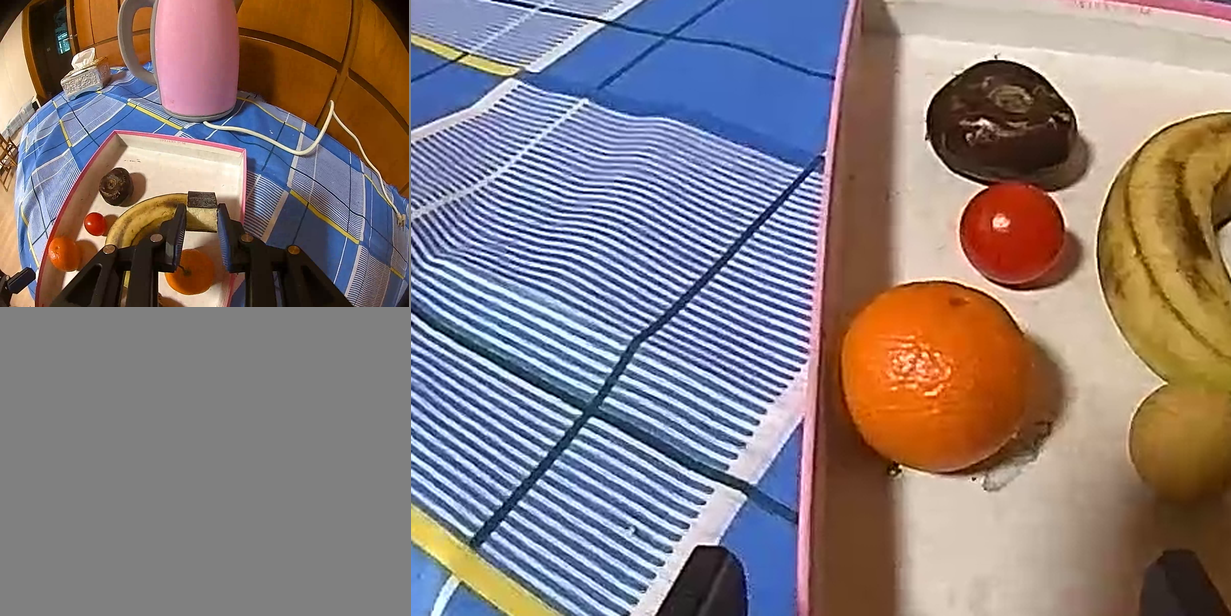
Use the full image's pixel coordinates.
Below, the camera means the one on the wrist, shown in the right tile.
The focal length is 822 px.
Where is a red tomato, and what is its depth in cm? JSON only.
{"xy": [1011, 233], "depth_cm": 19.8}
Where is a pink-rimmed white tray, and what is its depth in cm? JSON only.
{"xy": [814, 484], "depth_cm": 13.9}
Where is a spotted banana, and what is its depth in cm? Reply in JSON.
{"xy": [1175, 257], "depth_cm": 19.1}
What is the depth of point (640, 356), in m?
0.183
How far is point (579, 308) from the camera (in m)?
0.191
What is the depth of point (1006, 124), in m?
0.223
